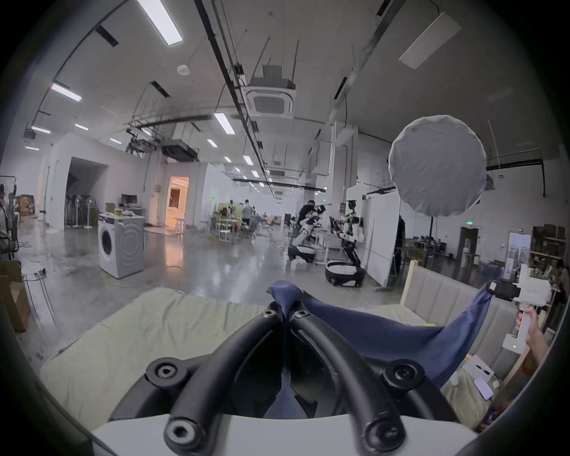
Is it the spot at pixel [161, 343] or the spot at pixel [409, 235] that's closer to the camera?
spot at pixel [161, 343]
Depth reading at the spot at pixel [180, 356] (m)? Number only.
0.47
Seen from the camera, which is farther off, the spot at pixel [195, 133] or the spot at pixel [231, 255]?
spot at pixel [195, 133]
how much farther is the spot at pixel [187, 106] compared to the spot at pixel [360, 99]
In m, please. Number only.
0.84
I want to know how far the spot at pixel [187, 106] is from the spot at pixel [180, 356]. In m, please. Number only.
7.75
